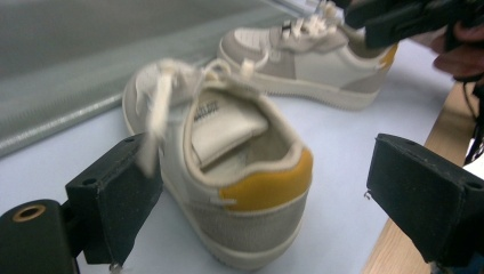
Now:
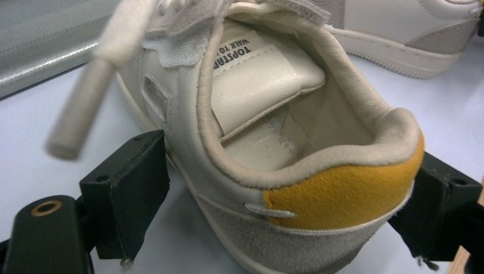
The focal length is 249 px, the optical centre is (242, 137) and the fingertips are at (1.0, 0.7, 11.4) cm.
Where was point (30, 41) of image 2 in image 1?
[64, 99]
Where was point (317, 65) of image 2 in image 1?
[263, 116]
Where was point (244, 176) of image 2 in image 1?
[208, 181]
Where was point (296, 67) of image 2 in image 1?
[247, 119]
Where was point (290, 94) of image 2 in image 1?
[244, 135]
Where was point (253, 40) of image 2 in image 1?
[221, 101]
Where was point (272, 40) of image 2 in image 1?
[233, 101]
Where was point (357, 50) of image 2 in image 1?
[307, 95]
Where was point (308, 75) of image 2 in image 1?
[256, 123]
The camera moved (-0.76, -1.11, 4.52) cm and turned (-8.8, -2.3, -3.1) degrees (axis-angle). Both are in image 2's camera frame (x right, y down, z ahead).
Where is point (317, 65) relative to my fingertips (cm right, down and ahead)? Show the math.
In image 1: (263, 116)
Lens distortion: small
Corrected for the turn = (263, 116) rotated by (8.8, 2.3, 3.1) degrees = (276, 78)
Shift in x = 276 - 317 = -41 px
Pixels from centre = 276 - 242 = 34 px
Depth = (focal length * move right - pixels from centre * move ahead) / shift = (249 * (-0.76) - 34 * 4.52) / (-41) = (-189.24 - 153.68) / (-41) = -342.92 / (-41) = 8.4 cm
Right of the camera = (x - centre x) * depth / focal length = (317 - 242) * 8.4 / 249 = 2.5 cm
Down from the camera = (y - centre y) * depth / focal length = (65 - 137) * 8.4 / 249 = -2.4 cm
From the fingertips = (right, down, depth) - fingertips = (2.5, -2.4, 8.4) - (1.0, 0.7, 11.4) = (1.5, -3.1, -3.0) cm
Is that point where the fingertips would close? no
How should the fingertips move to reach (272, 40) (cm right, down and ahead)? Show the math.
In image 1: (233, 101)
Lens distortion: small
Corrected for the turn = (233, 101) rotated by (8.8, 2.3, 3.1) degrees = (246, 61)
Shift in x = 246 - 272 = -26 px
Pixels from centre = 246 - 242 = 4 px
Depth = (focal length * move right - pixels from centre * move ahead) / shift = (249 * (-0.76) - 4 * 4.52) / (-26) = (-189.24 - 18.08) / (-26) = -207.32 / (-26) = 8.0 cm
Right of the camera = (x - centre x) * depth / focal length = (272 - 242) * 8.0 / 249 = 1.0 cm
Down from the camera = (y - centre y) * depth / focal length = (40 - 137) * 8.0 / 249 = -3.1 cm
From the fingertips = (right, down, depth) - fingertips = (1.0, -3.1, 8.0) - (1.0, 0.7, 11.4) = (0.0, -3.8, -3.4) cm
Is that point where the fingertips would close? no
